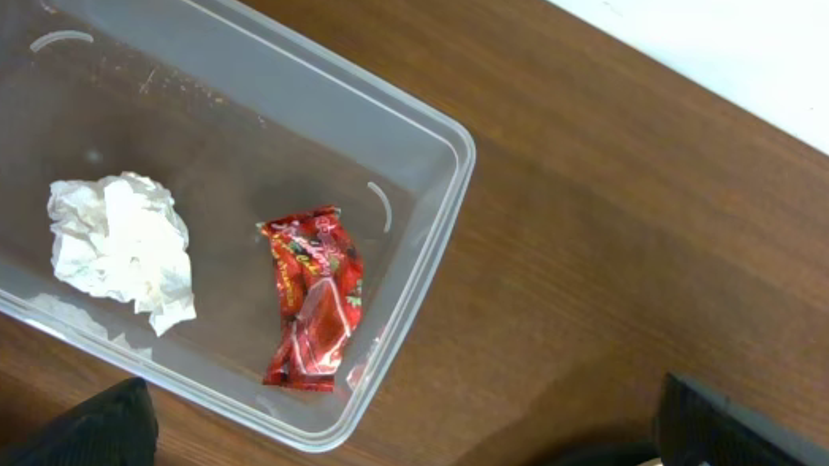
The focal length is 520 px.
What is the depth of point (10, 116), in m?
0.331
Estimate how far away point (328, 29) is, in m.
0.398
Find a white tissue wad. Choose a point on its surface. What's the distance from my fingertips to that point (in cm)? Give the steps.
Where the fingertips would meet: pixel (403, 403), depth ≈ 9.5 cm
White tissue wad: pixel (119, 259), depth ≈ 29.8 cm
Forward = object depth − fingertip depth = 29.8 − 9.5 = 20.3 cm
Right of the fingertips ≈ -16.8 cm
Down from the fingertips ≈ -1.2 cm
Total distance = √(forward² + right² + down²) = √(20.3² + (-16.8)² + (-1.2)²) = 26.4 cm
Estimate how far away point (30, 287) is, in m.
0.307
